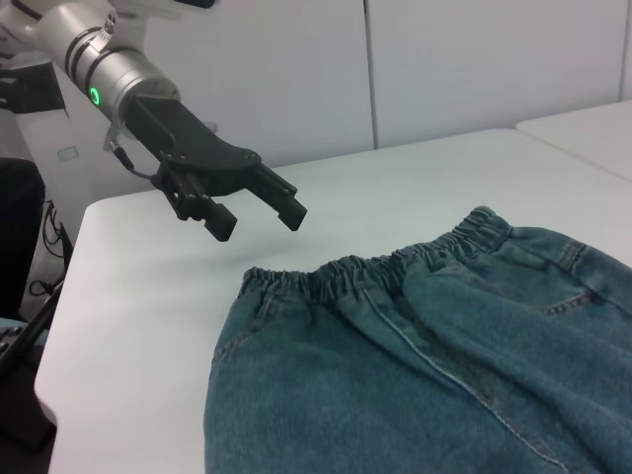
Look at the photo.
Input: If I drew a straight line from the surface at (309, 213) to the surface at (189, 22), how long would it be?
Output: 284 mm
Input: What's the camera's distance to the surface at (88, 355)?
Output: 461 mm
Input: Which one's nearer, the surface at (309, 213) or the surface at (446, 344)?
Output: the surface at (446, 344)
